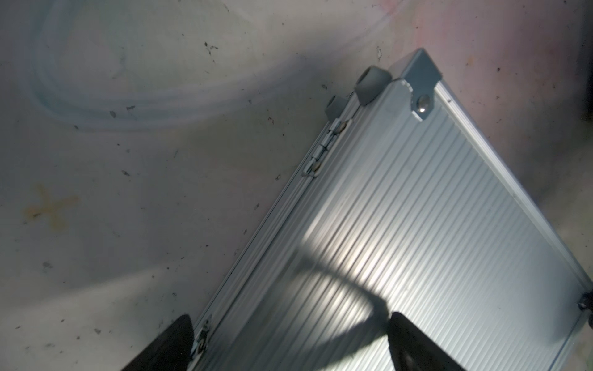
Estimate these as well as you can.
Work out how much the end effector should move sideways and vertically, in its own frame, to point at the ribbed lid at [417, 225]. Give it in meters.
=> Move the gripper 0.06 m right and 0.03 m up.
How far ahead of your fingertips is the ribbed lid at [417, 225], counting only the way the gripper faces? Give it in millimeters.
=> Approx. 13 mm.
